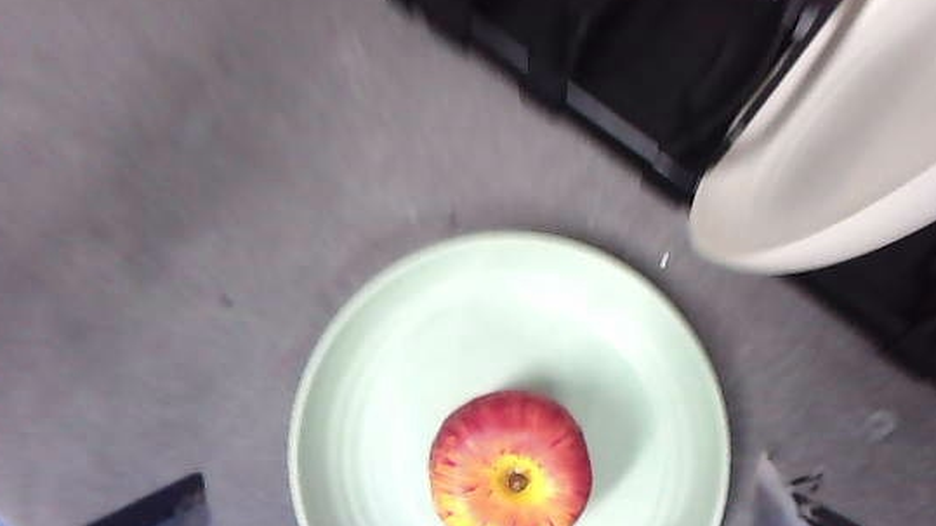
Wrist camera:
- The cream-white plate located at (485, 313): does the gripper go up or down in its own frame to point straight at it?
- Down
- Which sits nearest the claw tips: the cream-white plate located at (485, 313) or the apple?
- The apple
